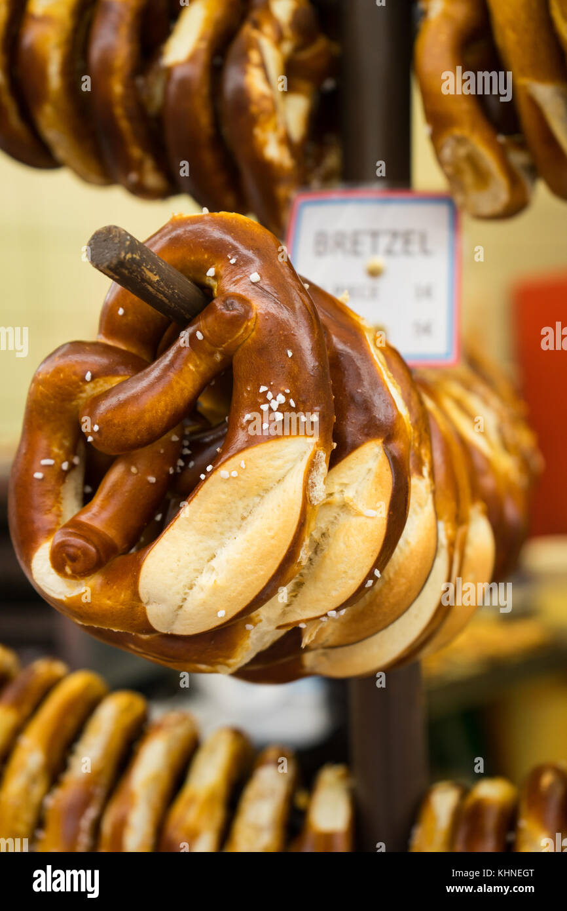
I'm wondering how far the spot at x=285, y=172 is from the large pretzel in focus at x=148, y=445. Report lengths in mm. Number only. 214
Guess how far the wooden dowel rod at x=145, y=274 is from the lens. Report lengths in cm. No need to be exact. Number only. 44
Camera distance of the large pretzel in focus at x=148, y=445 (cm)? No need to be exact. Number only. 49
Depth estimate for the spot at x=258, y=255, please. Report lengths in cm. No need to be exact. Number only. 48
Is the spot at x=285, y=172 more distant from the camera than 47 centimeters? Yep.
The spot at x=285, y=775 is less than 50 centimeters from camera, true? Nope.
